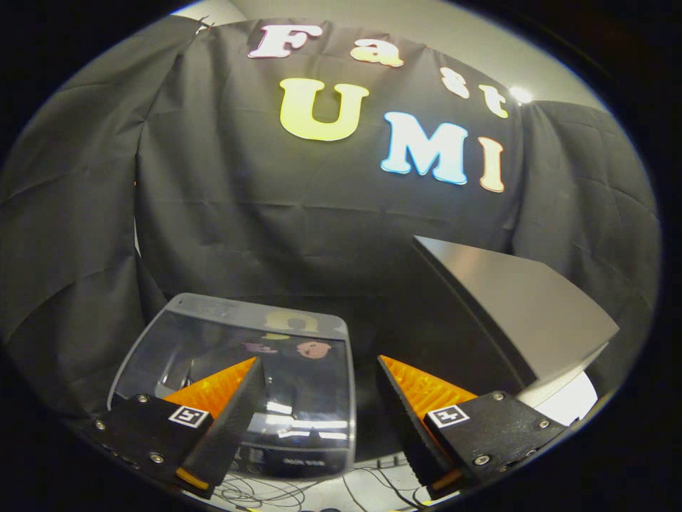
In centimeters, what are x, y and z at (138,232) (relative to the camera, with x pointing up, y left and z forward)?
(10.5, 68.4, 56.5)

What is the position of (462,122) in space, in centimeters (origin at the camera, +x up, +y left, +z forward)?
(66.9, -53.9, 75.0)

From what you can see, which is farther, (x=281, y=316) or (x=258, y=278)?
(x=258, y=278)

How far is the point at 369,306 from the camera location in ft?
3.07

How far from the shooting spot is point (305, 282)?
853 millimetres

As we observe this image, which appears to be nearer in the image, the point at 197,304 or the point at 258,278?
the point at 197,304

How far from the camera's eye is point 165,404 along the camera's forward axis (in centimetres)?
5.6

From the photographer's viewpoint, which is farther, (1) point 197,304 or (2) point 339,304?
(2) point 339,304

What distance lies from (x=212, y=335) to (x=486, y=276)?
0.45m

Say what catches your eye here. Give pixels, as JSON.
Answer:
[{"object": "washing machine", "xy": [291, 456]}, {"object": "grey slanted panel", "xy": [518, 305]}]

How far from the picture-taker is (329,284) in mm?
876

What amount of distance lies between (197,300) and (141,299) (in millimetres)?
443

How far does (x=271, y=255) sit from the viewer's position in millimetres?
793

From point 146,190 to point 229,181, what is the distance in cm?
29.6

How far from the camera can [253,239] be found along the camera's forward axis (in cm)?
75.9

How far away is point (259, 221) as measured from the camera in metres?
0.75

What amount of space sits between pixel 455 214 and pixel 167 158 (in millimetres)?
1109

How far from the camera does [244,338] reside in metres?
0.35
